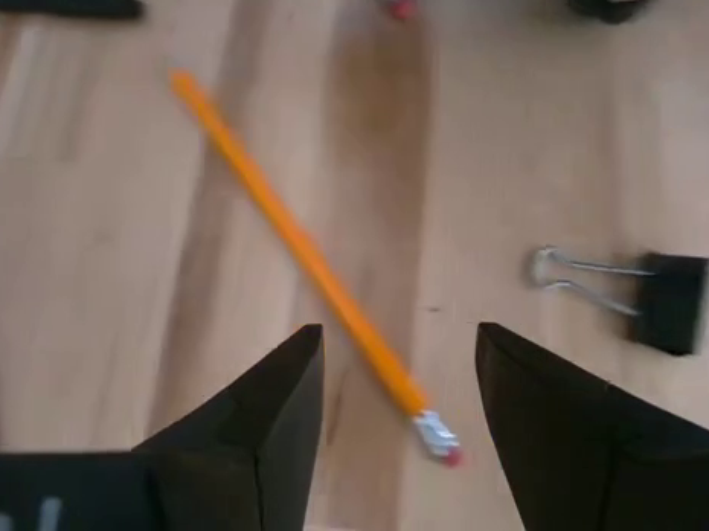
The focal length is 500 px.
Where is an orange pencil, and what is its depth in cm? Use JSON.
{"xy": [439, 440], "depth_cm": 16.0}
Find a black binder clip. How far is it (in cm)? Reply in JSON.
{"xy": [671, 276], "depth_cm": 16.4}
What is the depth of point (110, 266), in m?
0.179
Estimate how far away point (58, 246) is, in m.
0.181
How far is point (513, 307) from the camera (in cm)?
17.2
